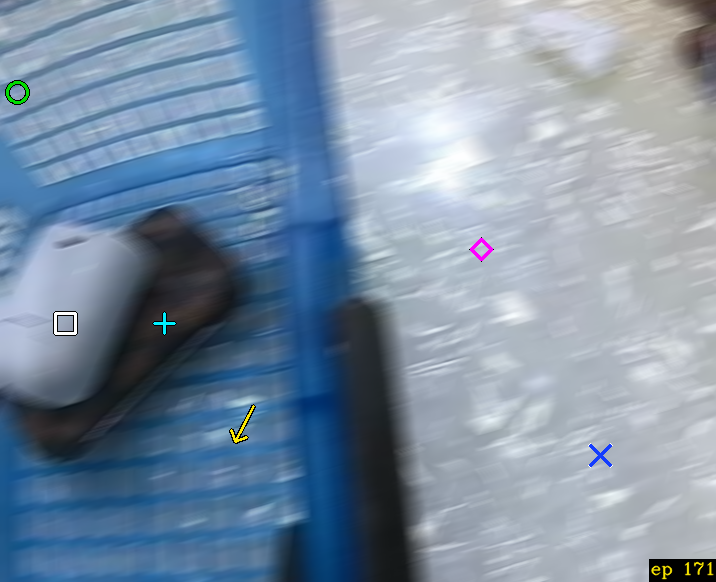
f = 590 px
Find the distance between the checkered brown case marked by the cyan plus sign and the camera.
0.207 m from the camera.
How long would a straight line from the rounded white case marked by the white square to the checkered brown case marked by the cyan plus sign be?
About 0.037 m, straight-line.
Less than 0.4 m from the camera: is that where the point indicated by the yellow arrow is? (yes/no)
yes
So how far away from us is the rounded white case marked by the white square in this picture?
0.183 m.
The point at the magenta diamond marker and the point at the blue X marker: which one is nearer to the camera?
The point at the blue X marker sits closer.
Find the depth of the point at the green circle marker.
Somewhere near 0.216 m.
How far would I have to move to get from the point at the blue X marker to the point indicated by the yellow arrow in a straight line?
Roughly 0.135 m.
